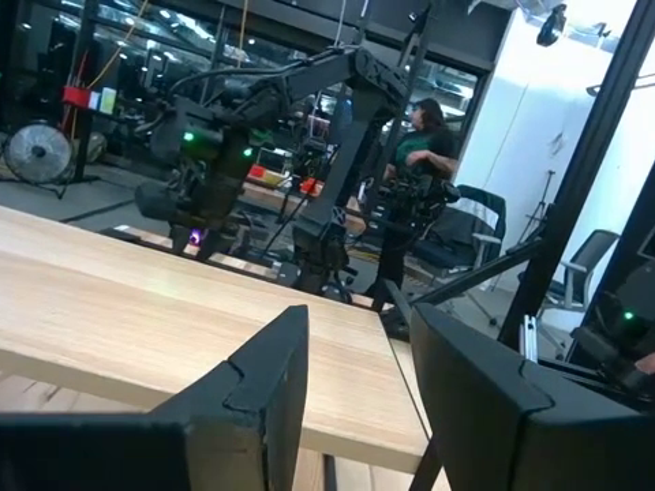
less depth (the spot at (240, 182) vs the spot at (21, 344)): the spot at (21, 344)
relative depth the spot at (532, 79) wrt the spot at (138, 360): 3468 mm
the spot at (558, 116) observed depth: 3695 mm
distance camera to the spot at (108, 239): 377 mm
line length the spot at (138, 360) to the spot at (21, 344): 53 mm
